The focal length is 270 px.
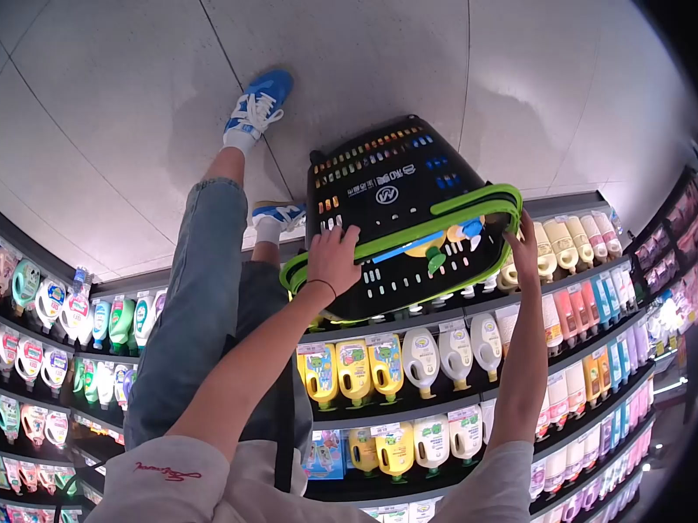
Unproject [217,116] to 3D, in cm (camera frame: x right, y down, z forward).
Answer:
(-34.2, -39.5, 58.3)

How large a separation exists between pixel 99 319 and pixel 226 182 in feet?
5.064

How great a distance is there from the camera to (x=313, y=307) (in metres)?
0.402

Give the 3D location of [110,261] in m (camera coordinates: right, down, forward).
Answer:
(-1.273, 0.003, 1.021)

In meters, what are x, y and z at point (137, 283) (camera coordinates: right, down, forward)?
(-1.155, 0.128, 1.143)

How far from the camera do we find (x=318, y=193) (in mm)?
629

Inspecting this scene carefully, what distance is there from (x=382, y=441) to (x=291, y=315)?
0.696 meters

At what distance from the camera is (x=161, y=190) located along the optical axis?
0.763m

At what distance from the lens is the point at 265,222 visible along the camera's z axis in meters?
0.870

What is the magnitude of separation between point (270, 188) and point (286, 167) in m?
0.103

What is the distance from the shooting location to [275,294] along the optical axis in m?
0.691

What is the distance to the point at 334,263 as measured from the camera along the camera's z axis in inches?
17.50

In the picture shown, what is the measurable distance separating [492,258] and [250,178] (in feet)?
2.514

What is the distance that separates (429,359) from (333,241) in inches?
25.20

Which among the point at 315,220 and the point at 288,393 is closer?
the point at 288,393

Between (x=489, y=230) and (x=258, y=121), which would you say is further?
(x=489, y=230)

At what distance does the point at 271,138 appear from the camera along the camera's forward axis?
0.697 meters

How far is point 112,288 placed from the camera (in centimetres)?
115.7

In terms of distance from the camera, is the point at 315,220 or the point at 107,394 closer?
the point at 315,220

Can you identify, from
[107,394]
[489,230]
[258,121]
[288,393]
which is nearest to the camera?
[288,393]

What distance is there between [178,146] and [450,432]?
50.76 inches

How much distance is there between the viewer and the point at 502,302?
955 millimetres

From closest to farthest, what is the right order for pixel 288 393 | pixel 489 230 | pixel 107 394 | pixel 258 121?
1. pixel 288 393
2. pixel 258 121
3. pixel 489 230
4. pixel 107 394
